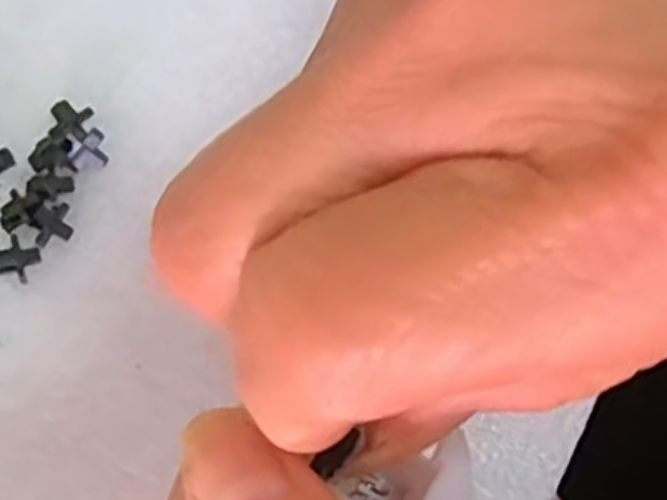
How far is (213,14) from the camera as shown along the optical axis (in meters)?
0.216

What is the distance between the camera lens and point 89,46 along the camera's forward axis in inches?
8.35

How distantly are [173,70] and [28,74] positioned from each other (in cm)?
3.3

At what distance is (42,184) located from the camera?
199 mm

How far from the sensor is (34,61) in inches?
8.28

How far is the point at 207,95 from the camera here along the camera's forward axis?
210 millimetres

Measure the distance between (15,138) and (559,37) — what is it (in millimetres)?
153

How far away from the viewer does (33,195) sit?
0.197 metres

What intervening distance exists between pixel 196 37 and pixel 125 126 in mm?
28

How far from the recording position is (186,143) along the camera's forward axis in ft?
0.675

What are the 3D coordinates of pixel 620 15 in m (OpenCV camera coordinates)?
(0.024, -0.020, 0.080)

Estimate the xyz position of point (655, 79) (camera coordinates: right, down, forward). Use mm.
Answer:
(27, -14, 77)

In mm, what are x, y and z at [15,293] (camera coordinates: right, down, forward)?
(-70, 10, 195)

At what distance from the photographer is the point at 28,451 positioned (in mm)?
188

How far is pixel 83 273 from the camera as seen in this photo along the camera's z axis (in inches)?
7.75

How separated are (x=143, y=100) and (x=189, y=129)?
0.013 m
